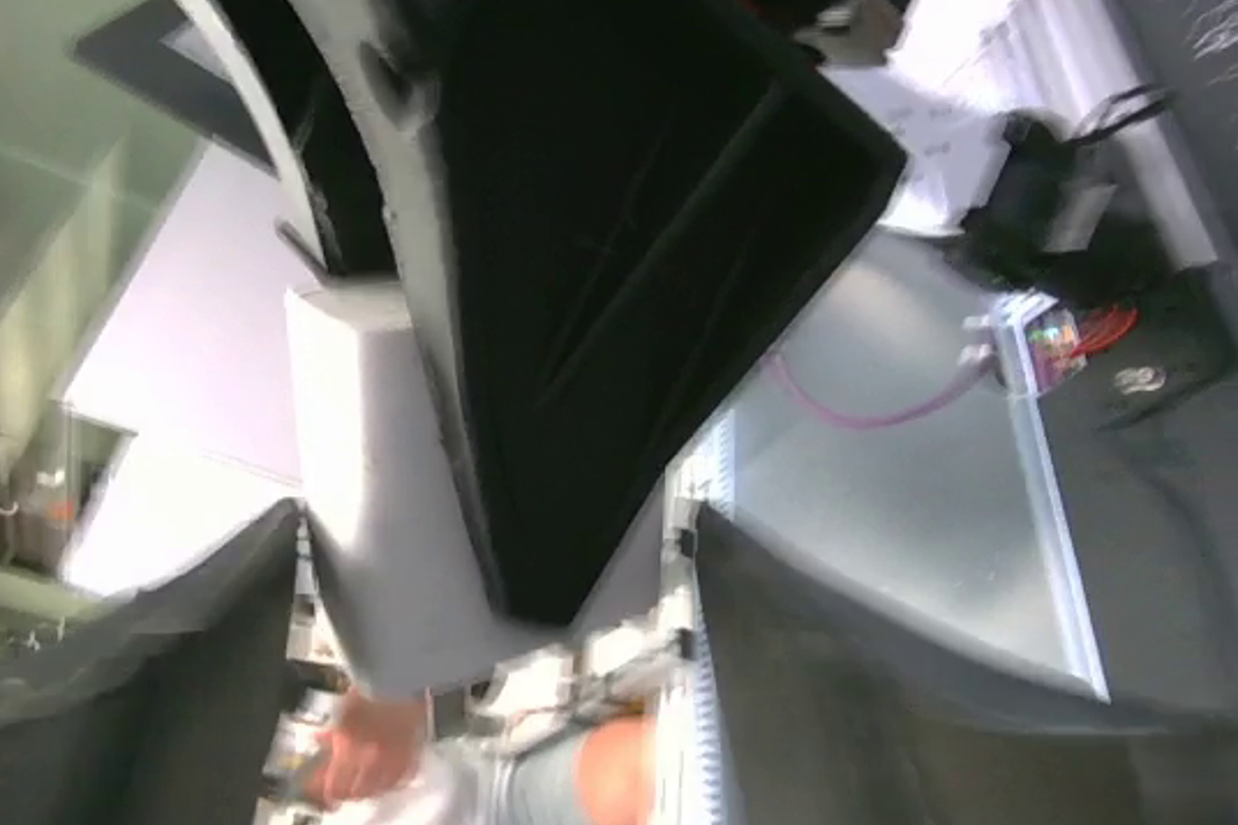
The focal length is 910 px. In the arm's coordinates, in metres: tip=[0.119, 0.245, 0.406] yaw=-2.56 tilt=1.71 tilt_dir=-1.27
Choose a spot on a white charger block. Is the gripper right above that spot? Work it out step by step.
White charger block: at (398, 576)
Going straight down, the gripper lands: right of the image
Gap right in the image ≈ 0.002 m
Gap up in the image ≈ -0.025 m
Image right, in the arm's axes = (cos(yaw), sin(yaw)) = (cos(-2.56), sin(-2.56)) = (-0.836, -0.549)
Image up, in the arm's axes = (-sin(yaw), cos(yaw)) = (0.549, -0.836)
Move = gap right · image right + gap up · image up = 0.002 · (-0.836, -0.549) + (-0.025) · (0.549, -0.836) = (-0.015, 0.020) m
Target = tip + move = (0.119, 0.245) + (-0.015, 0.020) = (0.104, 0.265) m
Length of the move = √((-0.015)² + 0.020²) = 0.025 m
Lined up (within 0.02 m)? 0.025 ≥ 0.02, so no
